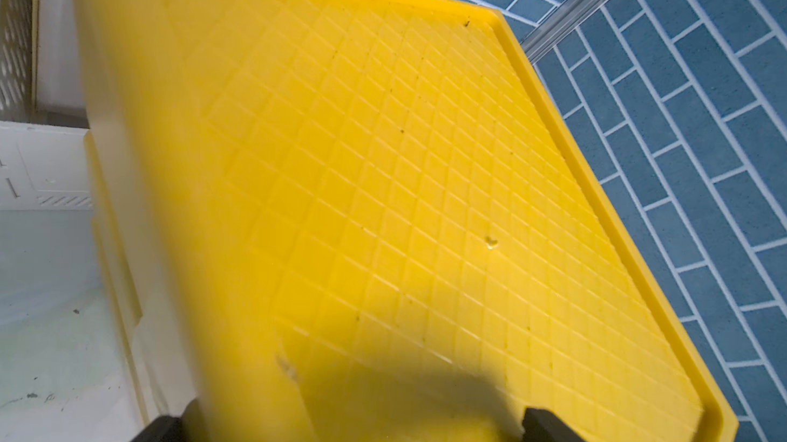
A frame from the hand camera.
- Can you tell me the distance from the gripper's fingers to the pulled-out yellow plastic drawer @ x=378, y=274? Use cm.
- Approximately 3.7 cm.
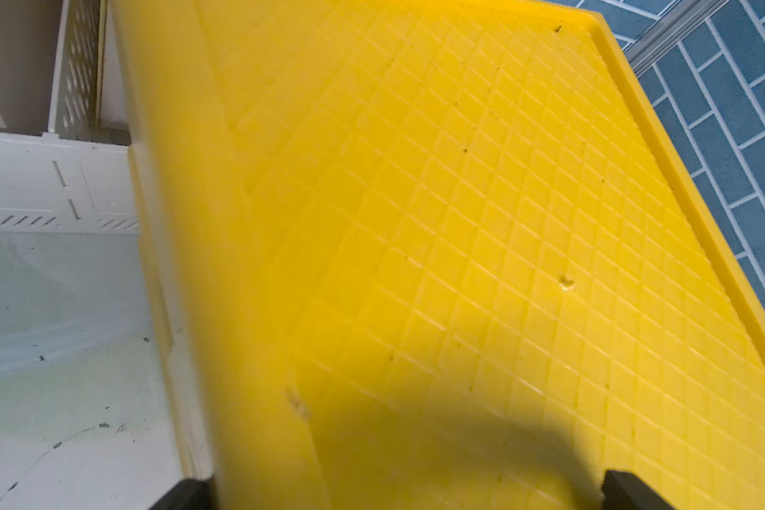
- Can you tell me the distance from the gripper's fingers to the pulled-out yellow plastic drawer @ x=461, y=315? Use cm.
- Approximately 3.8 cm.
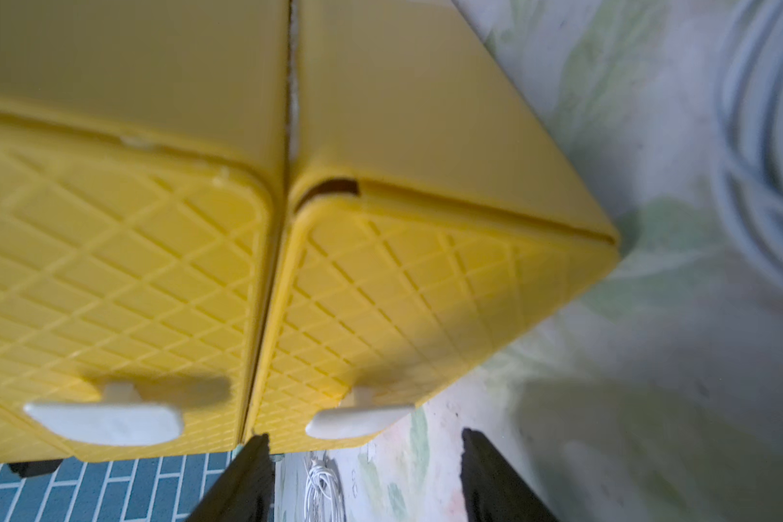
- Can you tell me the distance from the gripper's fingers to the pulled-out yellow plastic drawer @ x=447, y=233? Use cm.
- Approximately 6.9 cm.
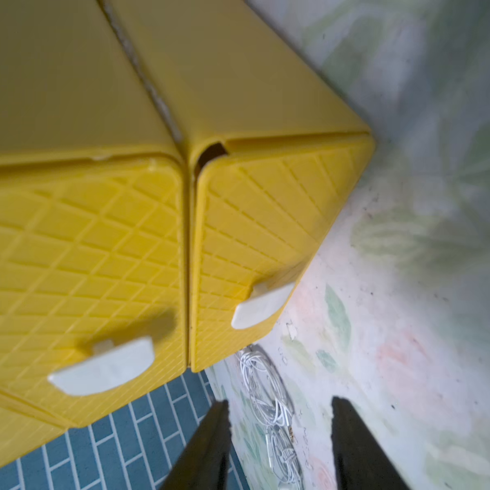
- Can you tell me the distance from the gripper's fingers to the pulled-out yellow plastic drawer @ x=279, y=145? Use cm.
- Approximately 8.2 cm.
